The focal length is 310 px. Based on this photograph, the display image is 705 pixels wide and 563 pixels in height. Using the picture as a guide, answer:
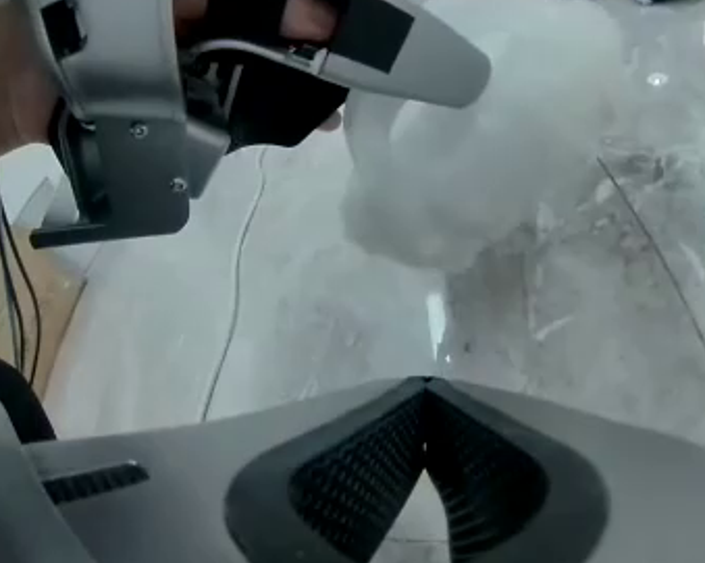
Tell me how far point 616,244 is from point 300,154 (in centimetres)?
43.7

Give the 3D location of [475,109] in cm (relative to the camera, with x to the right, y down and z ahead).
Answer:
(4.6, -6.7, 10.3)

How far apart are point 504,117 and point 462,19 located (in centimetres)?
5.0

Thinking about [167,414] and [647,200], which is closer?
[647,200]

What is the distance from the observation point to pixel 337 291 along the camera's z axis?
0.28 meters

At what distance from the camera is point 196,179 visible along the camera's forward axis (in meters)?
0.10

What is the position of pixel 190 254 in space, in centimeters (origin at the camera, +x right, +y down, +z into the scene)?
(-27.3, -3.9, 52.0)

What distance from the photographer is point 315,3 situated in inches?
2.61

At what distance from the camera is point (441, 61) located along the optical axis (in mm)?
83

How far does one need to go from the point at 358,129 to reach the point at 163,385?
40.2 centimetres

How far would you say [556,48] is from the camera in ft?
0.29

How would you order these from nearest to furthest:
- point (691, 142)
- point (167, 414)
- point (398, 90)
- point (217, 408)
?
point (398, 90)
point (691, 142)
point (217, 408)
point (167, 414)

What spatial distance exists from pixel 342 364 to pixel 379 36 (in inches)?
8.46

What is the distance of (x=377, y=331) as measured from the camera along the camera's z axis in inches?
9.29

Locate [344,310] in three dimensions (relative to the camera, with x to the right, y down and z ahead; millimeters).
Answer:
(-7, 24, 265)

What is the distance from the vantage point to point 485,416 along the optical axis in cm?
8.1

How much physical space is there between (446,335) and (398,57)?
0.17m

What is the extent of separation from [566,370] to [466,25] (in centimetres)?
18.3

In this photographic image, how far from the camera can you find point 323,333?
0.873 ft

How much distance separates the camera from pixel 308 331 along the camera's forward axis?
0.908ft

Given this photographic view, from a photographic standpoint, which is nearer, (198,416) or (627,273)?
(627,273)

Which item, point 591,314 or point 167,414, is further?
point 167,414

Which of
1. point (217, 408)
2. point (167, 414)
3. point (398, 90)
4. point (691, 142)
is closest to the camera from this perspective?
point (398, 90)
